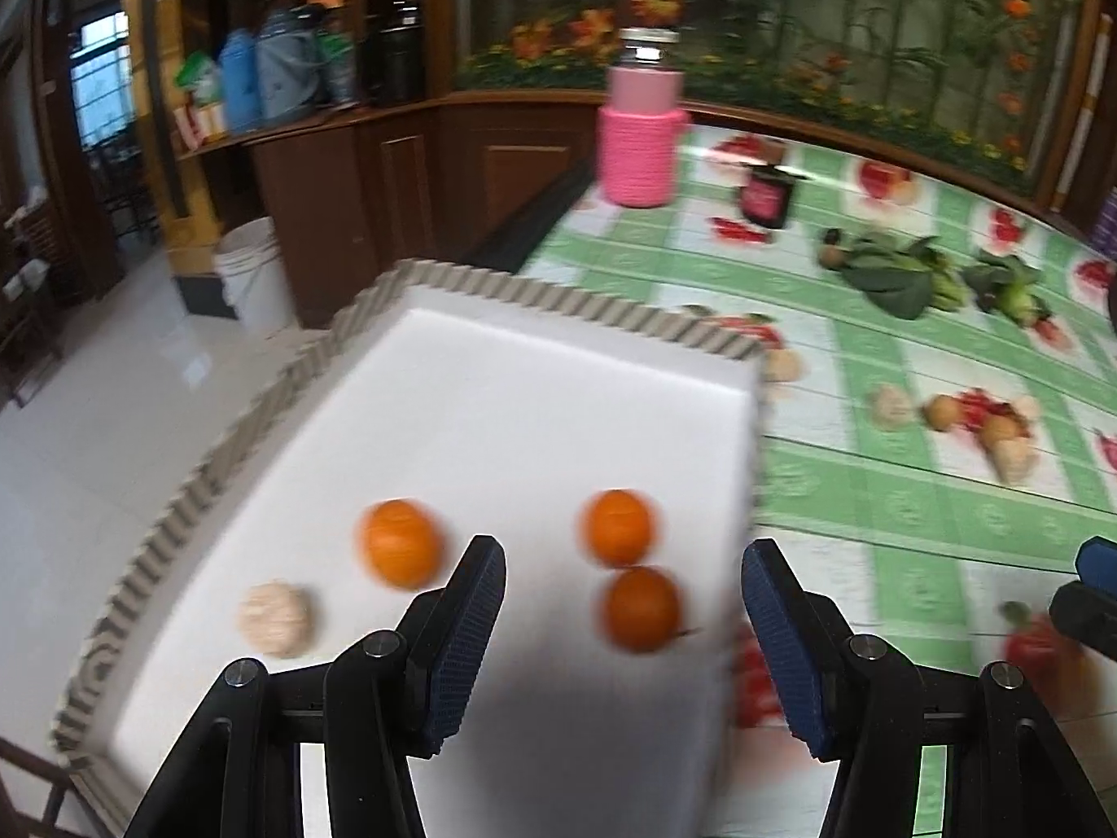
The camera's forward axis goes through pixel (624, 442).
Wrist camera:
> Where in 3D space is the beige chunk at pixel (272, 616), relative to the camera? Use the camera axes x forward, y left, z up and give the answer in metres.
(0.140, 0.126, -0.067)
